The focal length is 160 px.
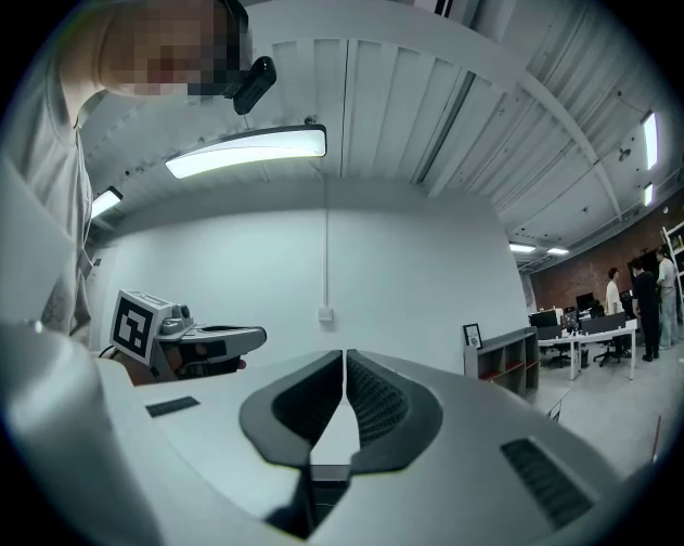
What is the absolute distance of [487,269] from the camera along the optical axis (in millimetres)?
1211

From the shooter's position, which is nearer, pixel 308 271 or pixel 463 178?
pixel 308 271

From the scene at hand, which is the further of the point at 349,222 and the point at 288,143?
the point at 349,222

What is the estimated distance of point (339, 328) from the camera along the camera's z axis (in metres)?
1.032

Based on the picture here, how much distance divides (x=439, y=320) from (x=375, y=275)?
0.573 metres

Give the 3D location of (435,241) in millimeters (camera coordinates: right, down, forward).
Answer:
(785, -269, 1265)

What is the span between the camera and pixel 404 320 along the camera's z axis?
3.478 feet

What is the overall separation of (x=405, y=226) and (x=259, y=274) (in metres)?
1.215

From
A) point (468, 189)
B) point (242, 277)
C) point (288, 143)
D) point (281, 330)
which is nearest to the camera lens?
point (288, 143)

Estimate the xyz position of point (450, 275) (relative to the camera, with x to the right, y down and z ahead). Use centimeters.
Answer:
(86.4, 2.2, 117.4)

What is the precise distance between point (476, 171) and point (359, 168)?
1241 mm

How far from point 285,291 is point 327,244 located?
1.519 feet

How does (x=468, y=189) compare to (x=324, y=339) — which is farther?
(x=468, y=189)

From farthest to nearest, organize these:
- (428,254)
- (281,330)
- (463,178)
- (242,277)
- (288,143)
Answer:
(463,178) → (428,254) → (242,277) → (281,330) → (288,143)

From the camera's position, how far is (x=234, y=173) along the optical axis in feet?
4.284

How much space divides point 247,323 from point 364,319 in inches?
31.69

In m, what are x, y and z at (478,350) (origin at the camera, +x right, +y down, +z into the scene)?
(0.996, 0.567, 0.931)

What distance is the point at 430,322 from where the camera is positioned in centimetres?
106.0

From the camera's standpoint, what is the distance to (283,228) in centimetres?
125.5

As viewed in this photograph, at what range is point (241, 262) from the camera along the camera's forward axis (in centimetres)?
115.9

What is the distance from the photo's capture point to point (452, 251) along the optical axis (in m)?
1.242

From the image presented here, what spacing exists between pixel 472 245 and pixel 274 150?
1.749 metres

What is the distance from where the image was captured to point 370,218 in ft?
4.279
